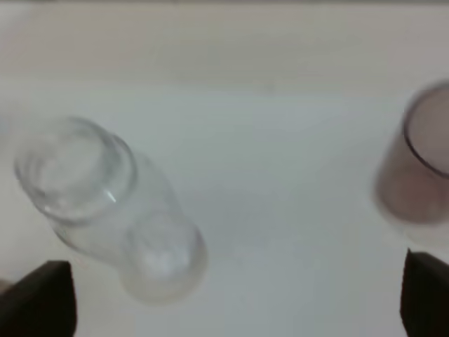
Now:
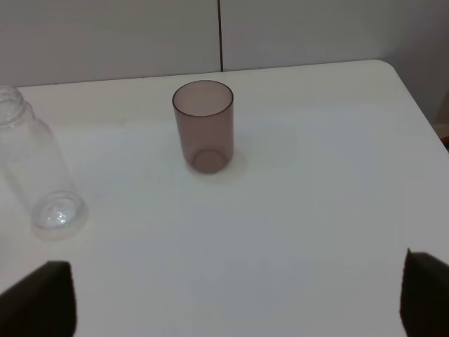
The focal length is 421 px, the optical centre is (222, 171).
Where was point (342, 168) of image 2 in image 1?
out of view
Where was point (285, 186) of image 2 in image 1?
out of view
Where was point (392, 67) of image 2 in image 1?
out of view
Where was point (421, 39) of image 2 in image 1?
out of view
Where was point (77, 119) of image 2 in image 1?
[223, 85]
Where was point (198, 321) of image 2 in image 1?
out of view
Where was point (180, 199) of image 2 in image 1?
[390, 305]
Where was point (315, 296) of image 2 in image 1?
out of view
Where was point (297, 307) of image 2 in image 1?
out of view
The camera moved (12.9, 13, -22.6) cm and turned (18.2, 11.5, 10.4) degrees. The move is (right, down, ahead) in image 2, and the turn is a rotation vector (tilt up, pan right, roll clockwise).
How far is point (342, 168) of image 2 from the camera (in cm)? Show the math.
In image 1: out of view, so can't triangulate
Depth: about 51.3 cm
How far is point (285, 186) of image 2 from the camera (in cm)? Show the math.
In image 1: out of view, so can't triangulate
Depth: about 49.7 cm
